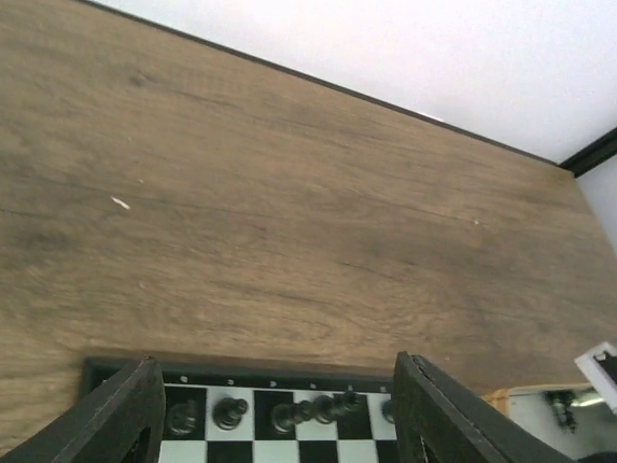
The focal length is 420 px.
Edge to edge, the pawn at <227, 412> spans 0.02 metres.
